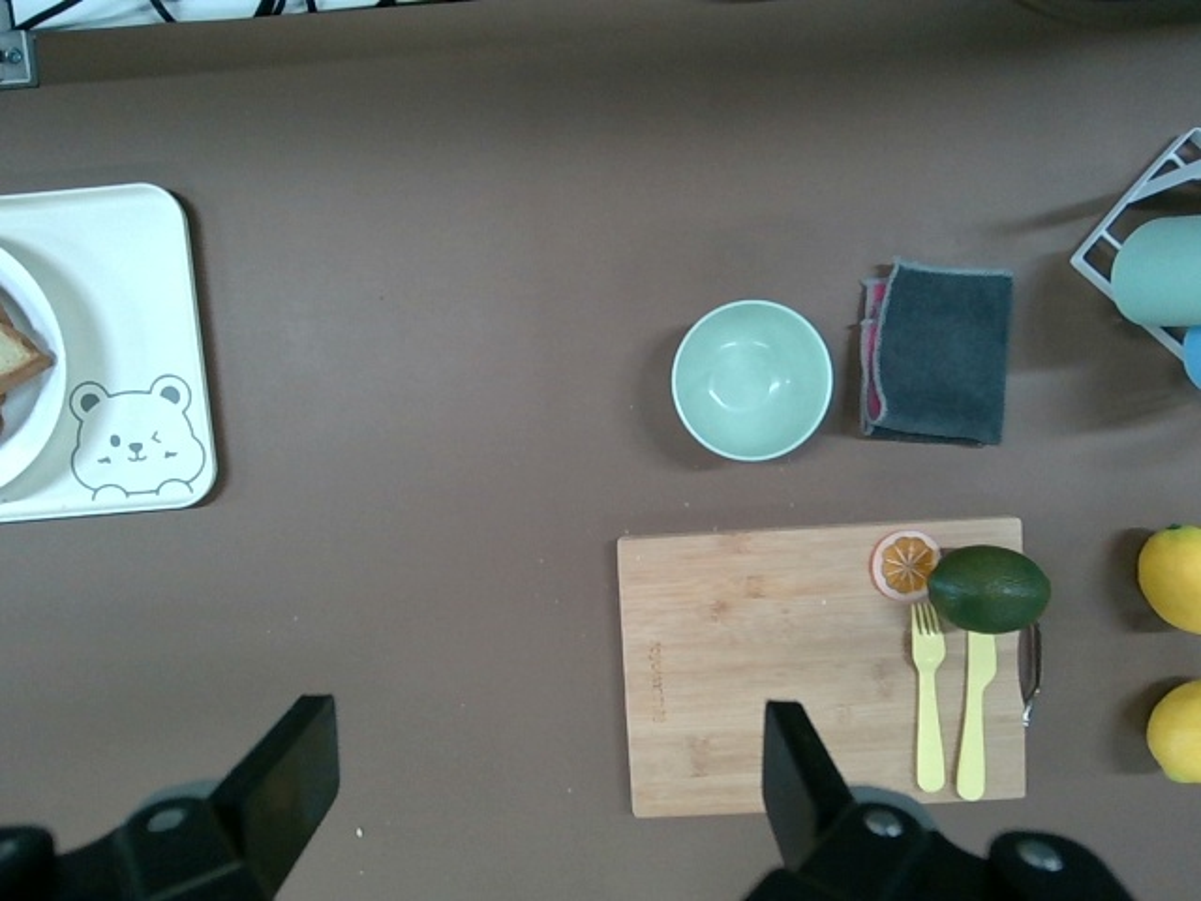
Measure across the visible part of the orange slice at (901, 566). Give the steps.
True span ≈ 5.7 cm
Edge pixels: (890, 597), (915, 530)
Apparent span = sqrt((915 - 890)^2 + (597 - 530)^2) = 72 px
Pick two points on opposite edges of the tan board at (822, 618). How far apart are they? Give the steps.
True span ≈ 18.7 cm
Edge pixels: (818, 529), (830, 752)
Apparent span = sqrt((830 - 818)^2 + (752 - 529)^2) = 223 px
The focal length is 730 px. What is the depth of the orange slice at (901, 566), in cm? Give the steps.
Distance from the camera = focal length * true span / apparent span = 730 * 5.7 / 72 = 57.8 cm
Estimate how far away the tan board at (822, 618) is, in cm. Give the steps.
Distance from the camera = focal length * true span / apparent span = 730 * 18.7 / 223 = 61.2 cm
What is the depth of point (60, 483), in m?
0.609
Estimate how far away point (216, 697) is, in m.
0.623
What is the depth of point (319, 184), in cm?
59.1
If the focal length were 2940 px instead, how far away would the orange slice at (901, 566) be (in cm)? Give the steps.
Distance from the camera = focal length * true span / apparent span = 2940 * 5.7 / 72 = 232.8 cm
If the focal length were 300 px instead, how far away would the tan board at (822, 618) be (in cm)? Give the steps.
Distance from the camera = focal length * true span / apparent span = 300 * 18.7 / 223 = 25.2 cm
